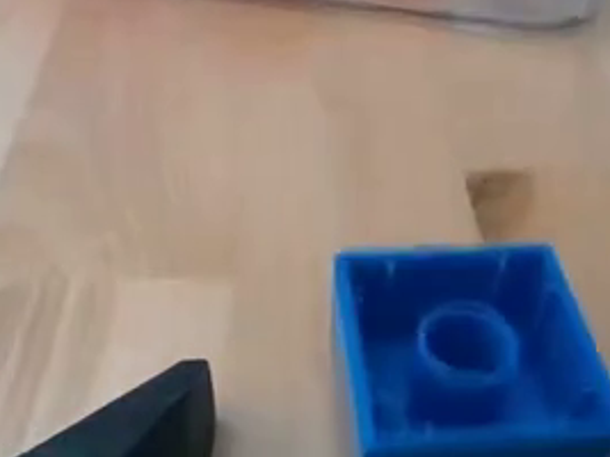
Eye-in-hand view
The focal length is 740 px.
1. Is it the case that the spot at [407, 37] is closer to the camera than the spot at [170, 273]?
No.
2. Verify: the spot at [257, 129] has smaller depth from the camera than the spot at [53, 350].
No.
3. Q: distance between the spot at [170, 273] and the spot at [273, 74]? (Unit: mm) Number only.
72
